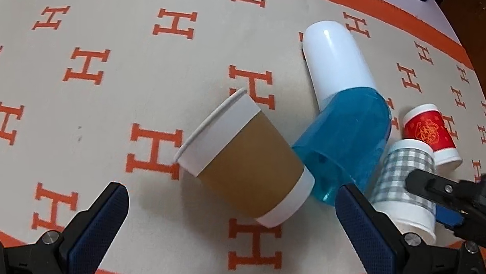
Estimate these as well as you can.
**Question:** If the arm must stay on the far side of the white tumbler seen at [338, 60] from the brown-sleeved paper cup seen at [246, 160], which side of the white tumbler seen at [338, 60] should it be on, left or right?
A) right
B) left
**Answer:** A

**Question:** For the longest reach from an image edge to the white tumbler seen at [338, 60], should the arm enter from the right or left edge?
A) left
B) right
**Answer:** A

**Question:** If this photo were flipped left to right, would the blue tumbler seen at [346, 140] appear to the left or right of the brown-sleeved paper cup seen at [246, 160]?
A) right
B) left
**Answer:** B

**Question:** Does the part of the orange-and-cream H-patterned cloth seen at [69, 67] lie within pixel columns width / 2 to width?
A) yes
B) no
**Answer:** B

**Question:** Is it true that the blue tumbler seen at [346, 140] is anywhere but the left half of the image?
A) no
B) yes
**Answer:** B

